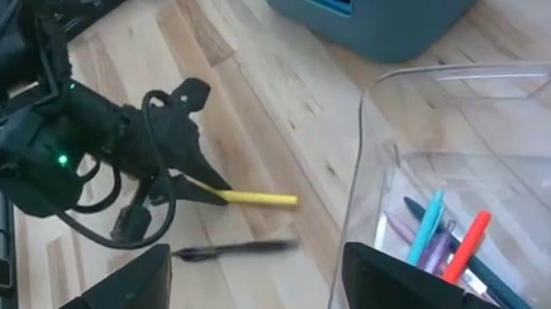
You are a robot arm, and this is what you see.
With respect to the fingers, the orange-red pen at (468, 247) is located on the right.
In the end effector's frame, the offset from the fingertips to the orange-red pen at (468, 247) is 18.5 cm to the right, 10.1 cm down and 18.8 cm forward.
